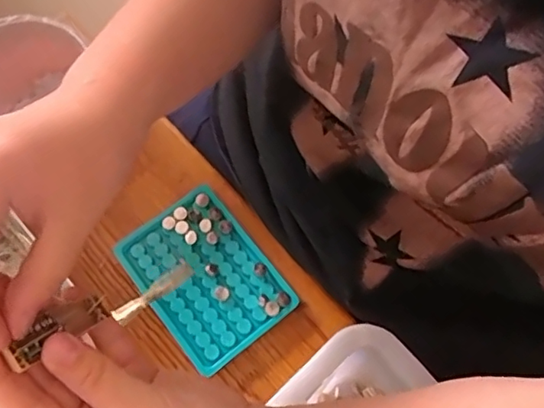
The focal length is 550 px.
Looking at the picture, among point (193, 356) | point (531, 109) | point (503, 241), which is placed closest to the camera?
point (531, 109)

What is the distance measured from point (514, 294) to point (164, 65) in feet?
0.893

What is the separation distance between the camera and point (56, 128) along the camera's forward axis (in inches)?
9.21

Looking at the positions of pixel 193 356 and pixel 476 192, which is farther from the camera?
pixel 193 356

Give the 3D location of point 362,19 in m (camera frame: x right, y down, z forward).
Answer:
(0.044, -0.090, 0.267)

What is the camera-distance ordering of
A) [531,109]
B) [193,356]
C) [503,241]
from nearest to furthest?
[531,109] → [503,241] → [193,356]

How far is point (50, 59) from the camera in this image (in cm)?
49.6

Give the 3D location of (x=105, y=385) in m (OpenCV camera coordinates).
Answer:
(-0.074, 0.080, 0.242)

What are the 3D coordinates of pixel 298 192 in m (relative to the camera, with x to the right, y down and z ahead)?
(0.020, -0.009, 0.405)

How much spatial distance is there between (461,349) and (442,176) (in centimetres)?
16.3

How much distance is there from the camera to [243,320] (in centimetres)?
43.5

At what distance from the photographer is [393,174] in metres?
0.318

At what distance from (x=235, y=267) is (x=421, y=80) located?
0.244m

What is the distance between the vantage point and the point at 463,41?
24.4cm

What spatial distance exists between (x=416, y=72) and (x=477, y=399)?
0.582 feet

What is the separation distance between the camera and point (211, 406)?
260mm

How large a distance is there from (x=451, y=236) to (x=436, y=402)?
0.109 meters

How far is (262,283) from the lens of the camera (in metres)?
0.446

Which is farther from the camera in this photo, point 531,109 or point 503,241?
point 503,241

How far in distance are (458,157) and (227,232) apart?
0.240 metres

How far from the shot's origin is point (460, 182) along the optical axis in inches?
10.79

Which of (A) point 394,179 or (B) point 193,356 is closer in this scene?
(A) point 394,179

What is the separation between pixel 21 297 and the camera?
23.3 cm
